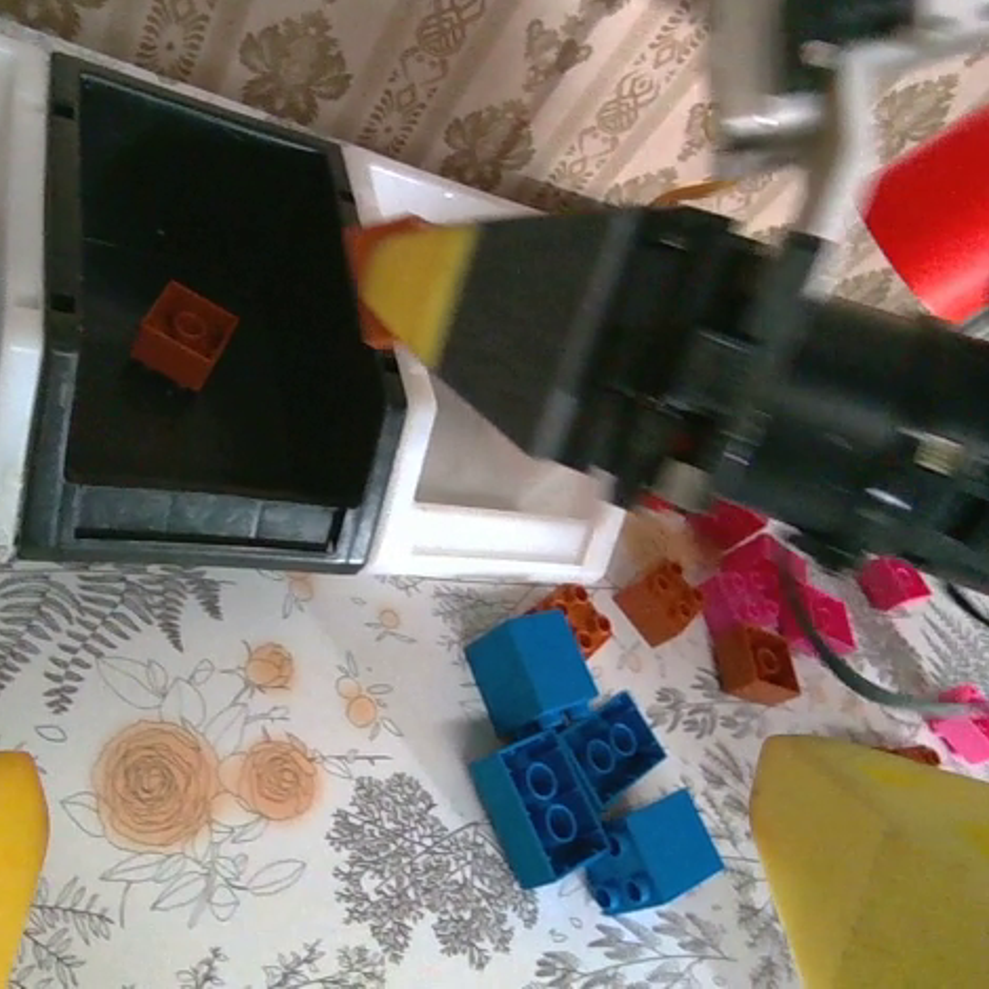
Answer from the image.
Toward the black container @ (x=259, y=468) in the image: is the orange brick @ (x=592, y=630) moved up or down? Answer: Up
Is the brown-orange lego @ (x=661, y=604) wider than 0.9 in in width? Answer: Yes
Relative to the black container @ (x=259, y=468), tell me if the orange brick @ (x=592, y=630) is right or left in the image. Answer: Right
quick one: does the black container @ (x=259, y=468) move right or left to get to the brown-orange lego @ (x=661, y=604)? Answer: Right
